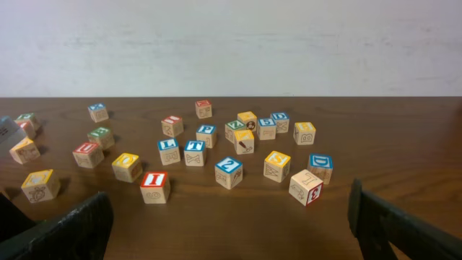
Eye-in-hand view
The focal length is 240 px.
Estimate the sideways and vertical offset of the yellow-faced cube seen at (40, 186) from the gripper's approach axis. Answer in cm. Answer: 25.2 left; 12.8 down
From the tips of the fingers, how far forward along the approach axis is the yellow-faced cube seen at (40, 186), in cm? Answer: 17.6
